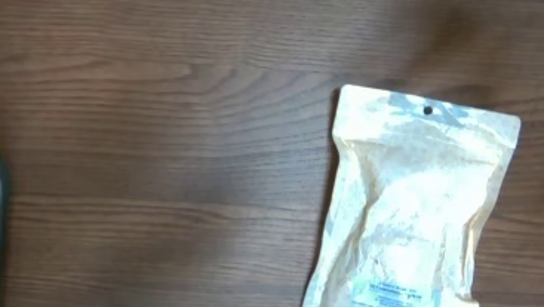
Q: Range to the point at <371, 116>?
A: 433 mm
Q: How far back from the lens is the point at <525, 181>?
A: 463 mm
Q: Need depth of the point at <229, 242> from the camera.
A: 429 mm
